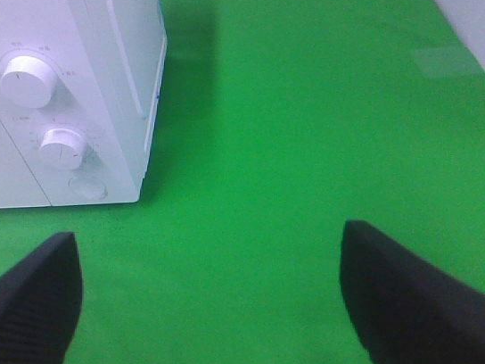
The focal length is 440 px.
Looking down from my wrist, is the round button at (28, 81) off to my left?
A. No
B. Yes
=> B. Yes
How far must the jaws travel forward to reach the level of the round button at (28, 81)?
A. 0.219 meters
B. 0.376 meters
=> A. 0.219 meters
